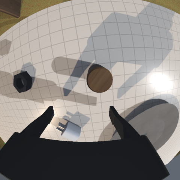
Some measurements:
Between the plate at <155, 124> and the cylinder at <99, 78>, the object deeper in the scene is the plate.
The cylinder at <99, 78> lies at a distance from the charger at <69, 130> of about 12 cm.
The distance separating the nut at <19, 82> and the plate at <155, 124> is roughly 36 cm.
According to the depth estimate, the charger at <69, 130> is 16 cm from the camera.
